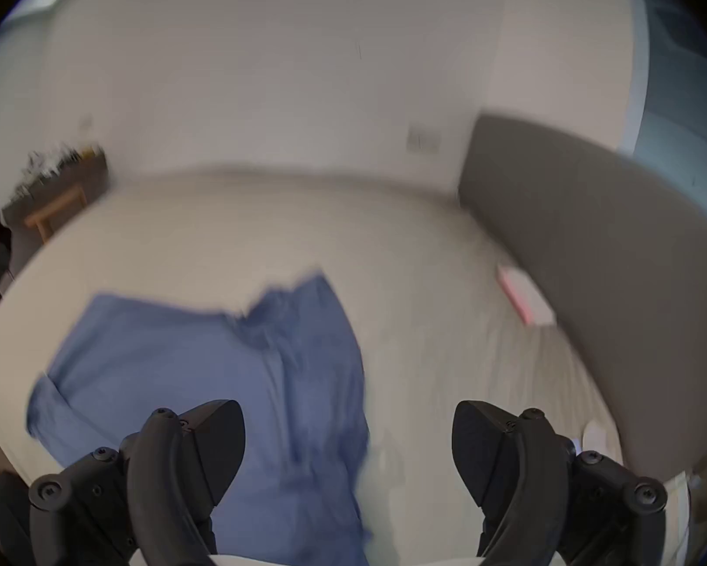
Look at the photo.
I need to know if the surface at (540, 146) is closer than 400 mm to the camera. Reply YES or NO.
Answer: NO
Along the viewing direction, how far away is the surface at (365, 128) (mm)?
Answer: 1091 mm
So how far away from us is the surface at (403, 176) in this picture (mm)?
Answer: 1256 mm
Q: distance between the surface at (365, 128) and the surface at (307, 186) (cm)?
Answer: 44.1 cm
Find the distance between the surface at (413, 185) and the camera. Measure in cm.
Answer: 126.8 cm
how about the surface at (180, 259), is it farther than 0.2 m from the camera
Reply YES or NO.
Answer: YES
